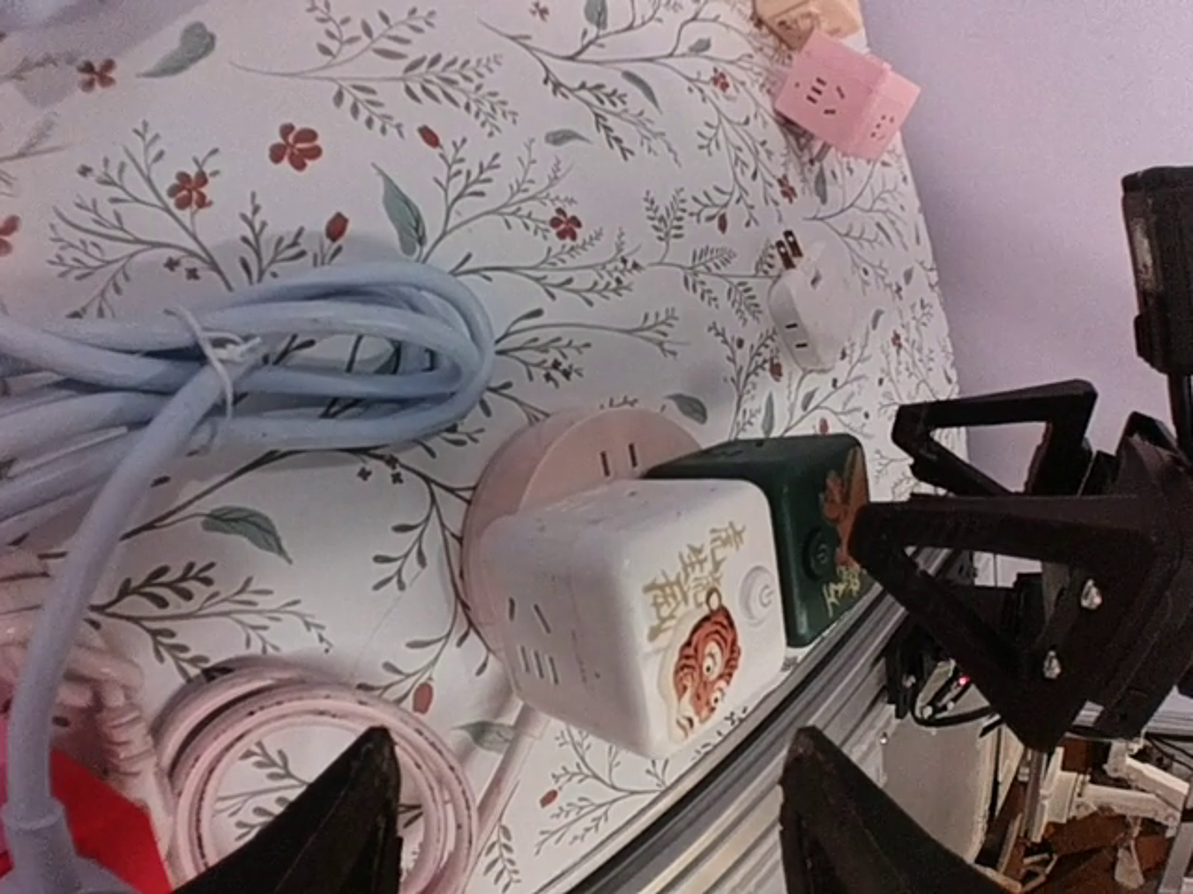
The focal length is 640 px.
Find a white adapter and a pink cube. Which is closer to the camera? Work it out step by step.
White adapter: pixel (636, 587), depth ≈ 12.6 cm
Pink cube: pixel (843, 94), depth ≈ 30.8 cm
Comparison: 12.6 < 30.8
Closer to the camera: white adapter
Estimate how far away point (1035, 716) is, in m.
0.119
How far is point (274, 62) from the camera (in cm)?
15.9
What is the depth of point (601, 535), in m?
0.133
